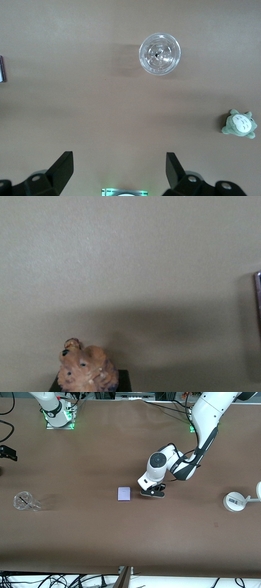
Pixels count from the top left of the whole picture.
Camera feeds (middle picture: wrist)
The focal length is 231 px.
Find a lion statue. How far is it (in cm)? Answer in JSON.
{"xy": [88, 379], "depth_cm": 12.3}
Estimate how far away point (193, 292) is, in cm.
17.7
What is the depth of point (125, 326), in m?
0.181
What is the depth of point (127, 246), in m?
0.176
